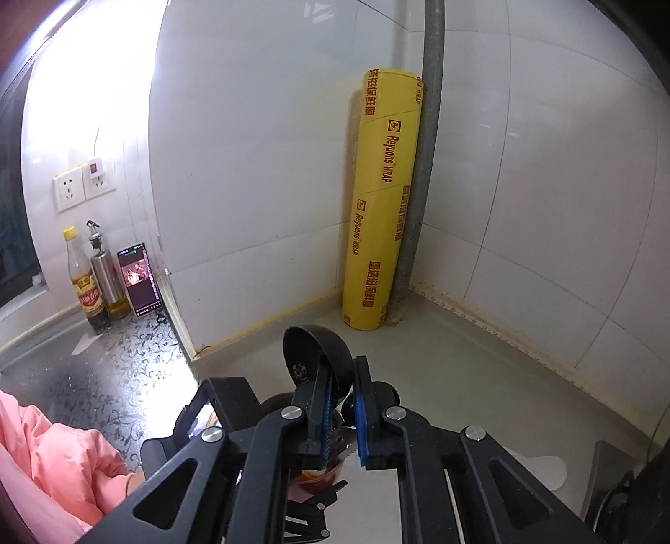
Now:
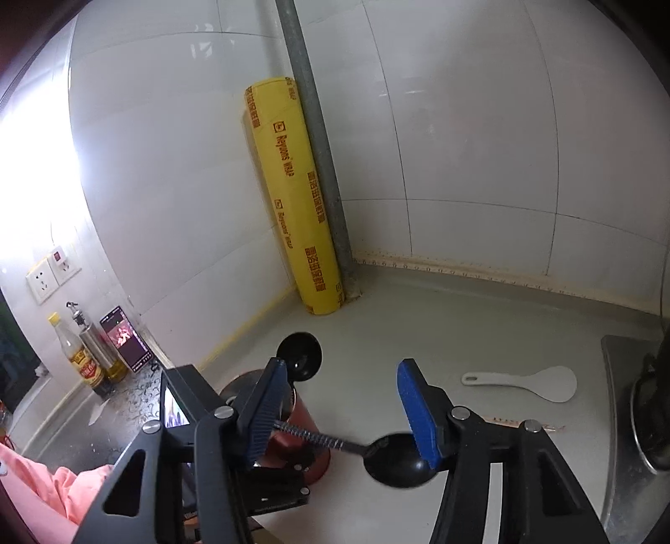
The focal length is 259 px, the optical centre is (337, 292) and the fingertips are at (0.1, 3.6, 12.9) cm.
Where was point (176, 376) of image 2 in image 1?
[222, 385]
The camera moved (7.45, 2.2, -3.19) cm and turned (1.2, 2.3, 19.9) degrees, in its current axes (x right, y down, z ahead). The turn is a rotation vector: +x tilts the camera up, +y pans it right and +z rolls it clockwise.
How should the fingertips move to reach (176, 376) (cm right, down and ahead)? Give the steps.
Match in image 1: (222, 385)
Lens distortion: too large to triangulate
Depth by eye ≈ 16.4 cm
Right of the camera ≈ -12.4 cm
Down from the camera ≈ 6.5 cm
Offset = (right, down, depth) − fingertips = (-12.4, 6.5, 16.4) − (0.1, 3.6, 12.9) = (-12.5, 2.9, 3.5) cm
Is that point where the fingertips would close? no
